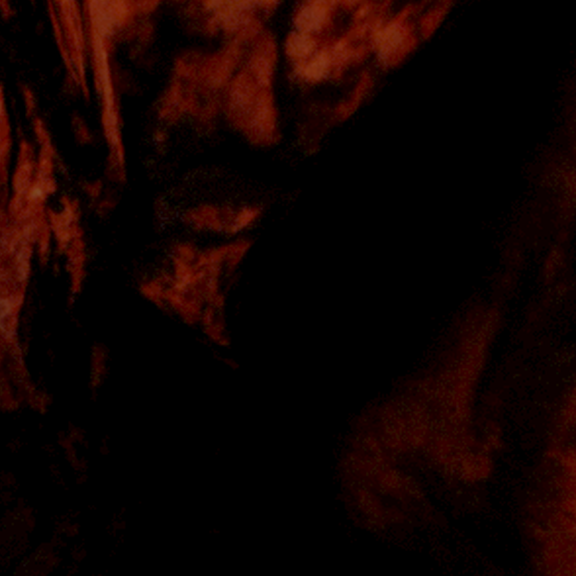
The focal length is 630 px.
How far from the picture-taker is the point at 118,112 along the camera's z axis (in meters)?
5.06

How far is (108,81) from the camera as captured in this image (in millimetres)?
5013

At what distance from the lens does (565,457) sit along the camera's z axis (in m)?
4.07

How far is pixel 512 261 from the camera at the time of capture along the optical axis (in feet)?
14.6

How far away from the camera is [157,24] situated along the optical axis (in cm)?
464

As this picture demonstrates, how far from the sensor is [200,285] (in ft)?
17.1

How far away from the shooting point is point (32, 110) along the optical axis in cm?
627

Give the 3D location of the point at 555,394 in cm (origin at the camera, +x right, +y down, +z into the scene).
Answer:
(191, 76, 415)

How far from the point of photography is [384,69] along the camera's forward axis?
390 centimetres

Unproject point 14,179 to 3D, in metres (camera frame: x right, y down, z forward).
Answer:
(-2.35, -0.86, 6.37)

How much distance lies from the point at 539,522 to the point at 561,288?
1.74 metres

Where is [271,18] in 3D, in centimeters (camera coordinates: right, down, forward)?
(-4, -161, 440)

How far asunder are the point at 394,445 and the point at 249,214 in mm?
2464

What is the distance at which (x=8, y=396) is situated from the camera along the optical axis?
6.49 m
